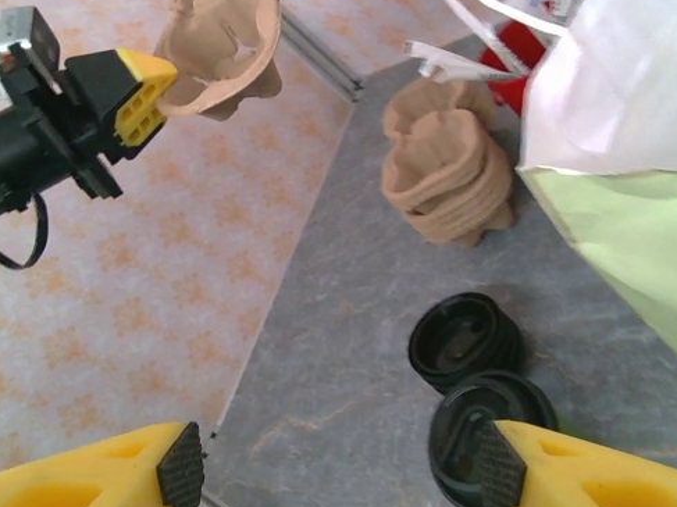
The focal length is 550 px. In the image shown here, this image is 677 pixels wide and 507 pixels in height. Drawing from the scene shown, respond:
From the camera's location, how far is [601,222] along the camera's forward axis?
206mm

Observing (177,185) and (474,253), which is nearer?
(474,253)

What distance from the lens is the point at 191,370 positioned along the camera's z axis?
822 mm

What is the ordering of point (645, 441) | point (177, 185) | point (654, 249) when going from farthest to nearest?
1. point (177, 185)
2. point (645, 441)
3. point (654, 249)

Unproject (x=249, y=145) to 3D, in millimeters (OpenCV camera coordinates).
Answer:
(-147, -179, 891)

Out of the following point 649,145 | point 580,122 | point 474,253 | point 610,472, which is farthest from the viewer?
point 474,253

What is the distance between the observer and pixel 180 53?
1.290 feet

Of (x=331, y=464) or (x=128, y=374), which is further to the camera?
(x=128, y=374)

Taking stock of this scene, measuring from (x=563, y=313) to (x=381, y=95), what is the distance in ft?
1.758

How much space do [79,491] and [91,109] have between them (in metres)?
0.320

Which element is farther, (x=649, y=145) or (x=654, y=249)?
(x=649, y=145)

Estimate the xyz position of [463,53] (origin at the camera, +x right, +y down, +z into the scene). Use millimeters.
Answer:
(180, -288, 773)

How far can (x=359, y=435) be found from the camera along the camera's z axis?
1.860 feet

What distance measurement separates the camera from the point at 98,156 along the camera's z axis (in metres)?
0.359

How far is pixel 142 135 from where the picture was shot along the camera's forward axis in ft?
1.240

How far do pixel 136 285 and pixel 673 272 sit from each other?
0.706 metres

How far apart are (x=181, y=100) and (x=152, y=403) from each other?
545mm

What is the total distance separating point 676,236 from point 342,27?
0.814 m

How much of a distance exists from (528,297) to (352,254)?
11.05 inches

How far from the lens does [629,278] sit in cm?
22.3

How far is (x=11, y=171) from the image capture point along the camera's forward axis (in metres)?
0.334

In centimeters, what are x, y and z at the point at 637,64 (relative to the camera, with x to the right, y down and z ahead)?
(13.7, -8.7, 24.5)

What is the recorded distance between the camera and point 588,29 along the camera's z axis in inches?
9.04
